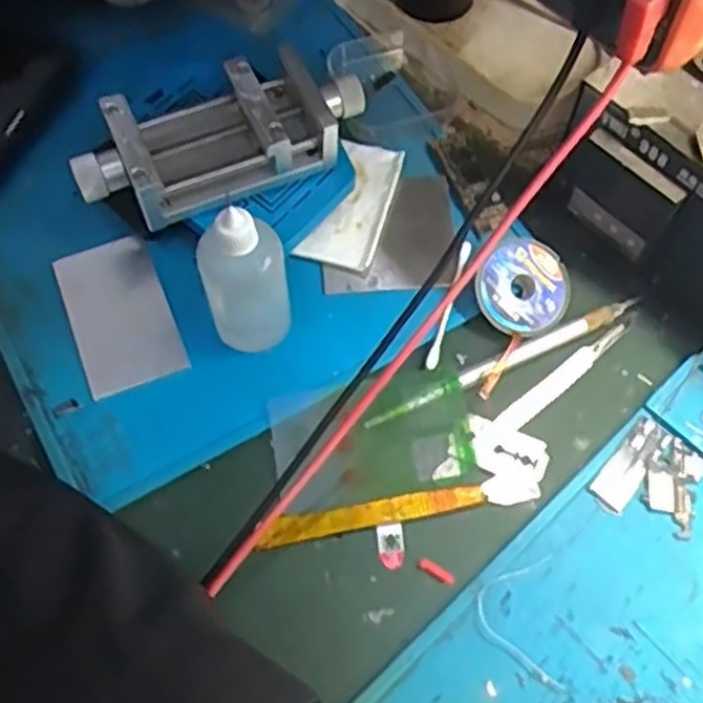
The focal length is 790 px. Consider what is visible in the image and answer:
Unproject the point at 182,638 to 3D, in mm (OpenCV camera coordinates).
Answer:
(-53, 90, 247)

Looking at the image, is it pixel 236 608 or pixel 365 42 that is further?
pixel 365 42

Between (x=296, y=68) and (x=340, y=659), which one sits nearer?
(x=340, y=659)

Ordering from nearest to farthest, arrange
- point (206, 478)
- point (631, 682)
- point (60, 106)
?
1. point (631, 682)
2. point (206, 478)
3. point (60, 106)

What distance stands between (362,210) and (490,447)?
0.437 feet

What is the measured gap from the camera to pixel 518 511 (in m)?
0.329

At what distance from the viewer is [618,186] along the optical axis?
0.339 meters

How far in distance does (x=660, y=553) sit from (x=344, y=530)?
0.129 meters

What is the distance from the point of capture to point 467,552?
32.0 centimetres

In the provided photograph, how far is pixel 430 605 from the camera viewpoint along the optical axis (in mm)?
311

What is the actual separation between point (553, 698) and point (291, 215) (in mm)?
235

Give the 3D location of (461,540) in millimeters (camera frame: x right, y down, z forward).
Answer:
(45, 78, 323)

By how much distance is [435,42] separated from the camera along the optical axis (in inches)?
16.67

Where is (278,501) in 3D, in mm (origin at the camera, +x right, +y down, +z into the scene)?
(-28, 58, 304)

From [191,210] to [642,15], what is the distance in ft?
0.684

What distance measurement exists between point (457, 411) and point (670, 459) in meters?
0.092

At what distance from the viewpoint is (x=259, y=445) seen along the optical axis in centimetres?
34.3

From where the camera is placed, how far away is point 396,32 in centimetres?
43.2

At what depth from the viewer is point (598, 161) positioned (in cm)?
33.9

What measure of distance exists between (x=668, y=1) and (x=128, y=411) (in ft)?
0.855

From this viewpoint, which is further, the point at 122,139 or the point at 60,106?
the point at 60,106

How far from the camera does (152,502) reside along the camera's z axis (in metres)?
0.332

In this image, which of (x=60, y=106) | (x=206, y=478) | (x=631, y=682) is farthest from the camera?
(x=60, y=106)
